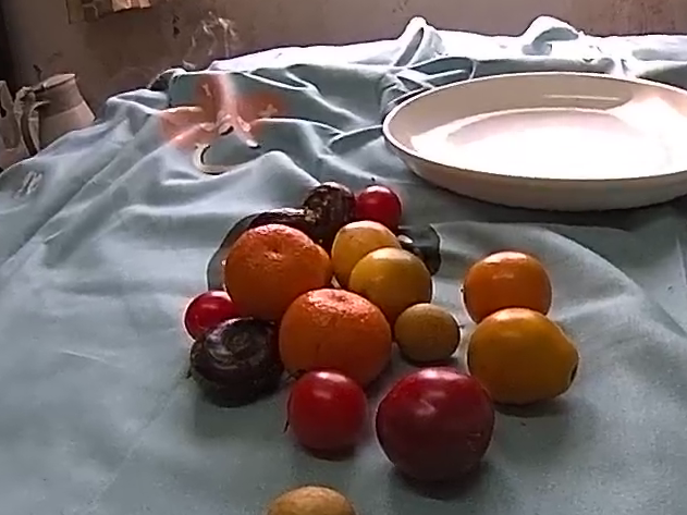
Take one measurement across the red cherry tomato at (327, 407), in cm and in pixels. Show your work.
Real size ≈ 3.0 cm
Edge pixels: (327, 370), (327, 453)
Apparent size = 453 − 370 = 83 px
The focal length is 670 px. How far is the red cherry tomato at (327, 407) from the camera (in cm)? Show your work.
Depth = focal length × real size / apparent size = 670 × 3.0 / 83 = 24.2 cm
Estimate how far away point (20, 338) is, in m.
0.355
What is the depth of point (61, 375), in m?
0.317
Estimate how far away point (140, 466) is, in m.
0.257
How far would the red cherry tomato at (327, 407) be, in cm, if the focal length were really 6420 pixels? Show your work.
Depth = focal length × real size / apparent size = 6420 × 3.0 / 83 = 232.0 cm
